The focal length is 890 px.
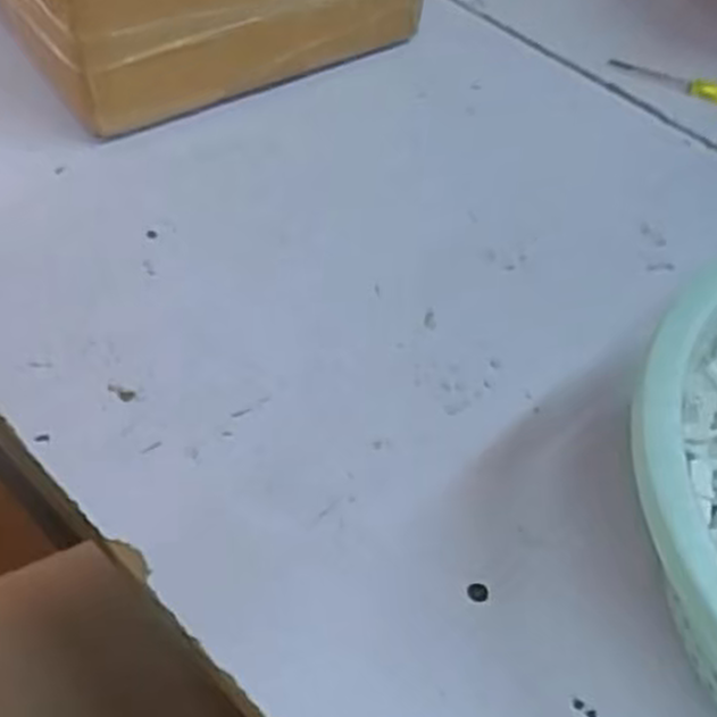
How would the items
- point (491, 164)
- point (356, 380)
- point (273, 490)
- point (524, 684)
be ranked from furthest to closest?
1. point (491, 164)
2. point (356, 380)
3. point (273, 490)
4. point (524, 684)

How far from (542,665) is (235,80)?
1.158 feet

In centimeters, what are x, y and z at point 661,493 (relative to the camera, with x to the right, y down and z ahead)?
(9.1, 4.1, 27.3)

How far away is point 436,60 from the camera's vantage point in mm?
566

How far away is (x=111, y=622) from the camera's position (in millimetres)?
439

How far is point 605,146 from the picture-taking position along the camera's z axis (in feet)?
1.717

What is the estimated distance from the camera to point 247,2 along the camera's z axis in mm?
474

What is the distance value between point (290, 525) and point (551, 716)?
0.118 m

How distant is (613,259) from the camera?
18.27 inches

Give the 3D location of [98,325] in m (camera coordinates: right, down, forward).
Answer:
(-0.120, -0.015, 0.409)

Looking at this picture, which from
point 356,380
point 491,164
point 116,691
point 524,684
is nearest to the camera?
point 524,684

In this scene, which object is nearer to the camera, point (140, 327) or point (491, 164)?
point (140, 327)

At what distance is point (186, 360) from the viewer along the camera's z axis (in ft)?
1.309

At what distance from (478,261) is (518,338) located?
50 millimetres

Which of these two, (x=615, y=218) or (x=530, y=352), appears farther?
(x=615, y=218)

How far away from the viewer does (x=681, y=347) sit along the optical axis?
30.1cm

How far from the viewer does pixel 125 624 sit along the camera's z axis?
17.33 inches

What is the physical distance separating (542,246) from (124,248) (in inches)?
8.34

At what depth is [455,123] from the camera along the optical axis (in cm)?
52.6

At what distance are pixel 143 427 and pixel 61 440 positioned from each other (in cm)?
3.4

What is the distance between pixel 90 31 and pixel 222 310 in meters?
0.154

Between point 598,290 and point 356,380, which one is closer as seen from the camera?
point 356,380

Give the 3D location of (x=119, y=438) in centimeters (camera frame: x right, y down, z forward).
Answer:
(-10.1, 3.4, 37.2)
